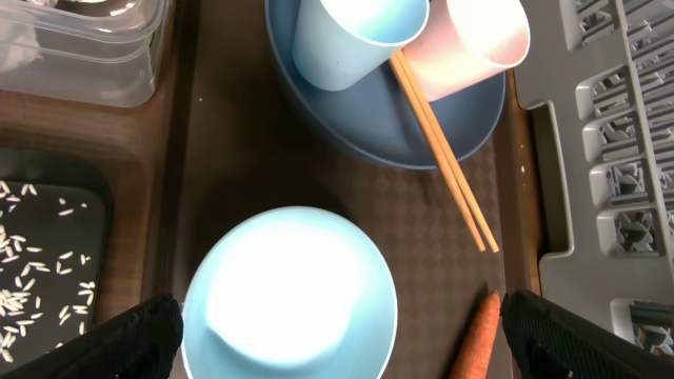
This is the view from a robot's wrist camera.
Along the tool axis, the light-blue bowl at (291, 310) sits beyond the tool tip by 3.8in.
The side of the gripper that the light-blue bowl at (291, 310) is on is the left.
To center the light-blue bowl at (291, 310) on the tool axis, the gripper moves 1.2in left and 3.8in down.
